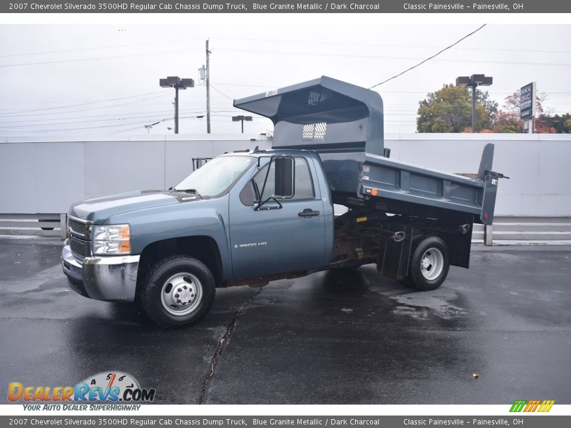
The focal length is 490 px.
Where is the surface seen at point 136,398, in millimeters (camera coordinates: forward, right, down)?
(4008, -1229, 1524)

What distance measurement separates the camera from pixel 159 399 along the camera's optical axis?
12.9 ft

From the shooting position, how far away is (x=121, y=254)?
5.27 m

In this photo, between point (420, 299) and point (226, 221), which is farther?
point (420, 299)

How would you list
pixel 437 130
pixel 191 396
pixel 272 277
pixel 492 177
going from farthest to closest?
pixel 437 130 > pixel 492 177 > pixel 272 277 > pixel 191 396

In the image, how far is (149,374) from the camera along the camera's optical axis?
4.41m

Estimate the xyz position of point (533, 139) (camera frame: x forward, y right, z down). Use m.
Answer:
(12.52, 6.40, -1.92)

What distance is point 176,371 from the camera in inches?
177

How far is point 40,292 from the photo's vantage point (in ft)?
24.0

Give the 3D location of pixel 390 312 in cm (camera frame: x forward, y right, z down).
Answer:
(646, 140, 132)

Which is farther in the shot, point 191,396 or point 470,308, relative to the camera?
point 470,308

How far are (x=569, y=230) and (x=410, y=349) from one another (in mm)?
9599

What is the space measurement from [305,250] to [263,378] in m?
2.31

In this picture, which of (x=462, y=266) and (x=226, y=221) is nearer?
(x=226, y=221)

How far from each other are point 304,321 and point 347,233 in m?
1.90

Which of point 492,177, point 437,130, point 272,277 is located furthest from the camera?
point 437,130

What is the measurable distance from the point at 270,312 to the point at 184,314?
50.2 inches

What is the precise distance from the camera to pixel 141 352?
497 cm

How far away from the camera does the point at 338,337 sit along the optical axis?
5473mm

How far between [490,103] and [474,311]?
184ft

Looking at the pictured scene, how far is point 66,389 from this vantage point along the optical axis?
410 centimetres

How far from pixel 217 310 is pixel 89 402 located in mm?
2683

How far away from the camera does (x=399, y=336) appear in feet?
18.1
